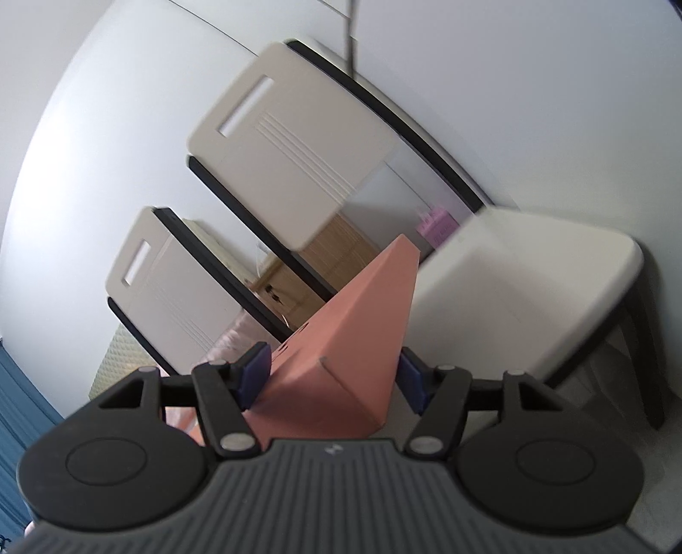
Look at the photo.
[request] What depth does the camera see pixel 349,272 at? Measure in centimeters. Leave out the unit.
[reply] 110.1
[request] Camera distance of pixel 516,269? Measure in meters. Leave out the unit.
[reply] 0.320
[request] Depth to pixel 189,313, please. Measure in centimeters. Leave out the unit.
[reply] 66.5
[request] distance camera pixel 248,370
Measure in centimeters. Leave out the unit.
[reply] 10.6
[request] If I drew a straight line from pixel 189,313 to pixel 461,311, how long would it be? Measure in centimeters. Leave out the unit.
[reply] 57.7
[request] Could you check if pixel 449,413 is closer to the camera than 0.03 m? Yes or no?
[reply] No
